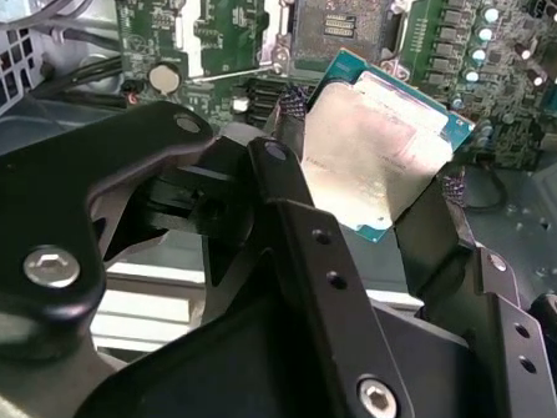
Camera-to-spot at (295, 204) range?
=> About 0.092 m from the camera.
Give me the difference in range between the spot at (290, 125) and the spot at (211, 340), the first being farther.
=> Something like 0.058 m.
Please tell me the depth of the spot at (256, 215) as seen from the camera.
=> Its depth is about 0.096 m.
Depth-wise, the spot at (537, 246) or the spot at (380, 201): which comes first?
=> The nearer one is the spot at (380, 201).
